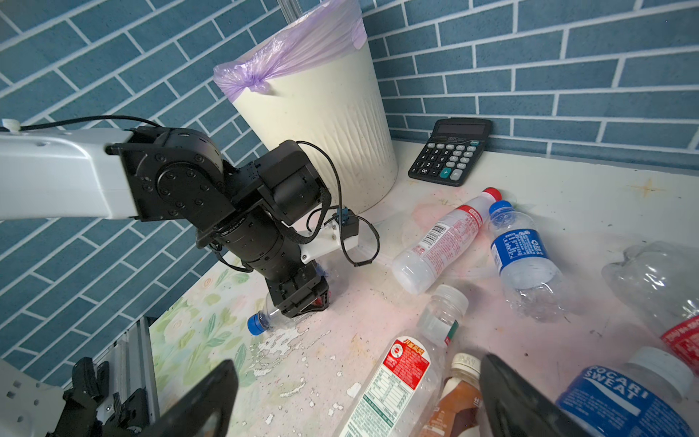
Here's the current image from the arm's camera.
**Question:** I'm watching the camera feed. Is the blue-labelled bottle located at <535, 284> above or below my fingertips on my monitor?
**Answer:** above

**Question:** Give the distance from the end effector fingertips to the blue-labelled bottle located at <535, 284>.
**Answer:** roughly 0.245 m

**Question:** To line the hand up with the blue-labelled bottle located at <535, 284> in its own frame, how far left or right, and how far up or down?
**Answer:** right 0.188 m, down 0.075 m

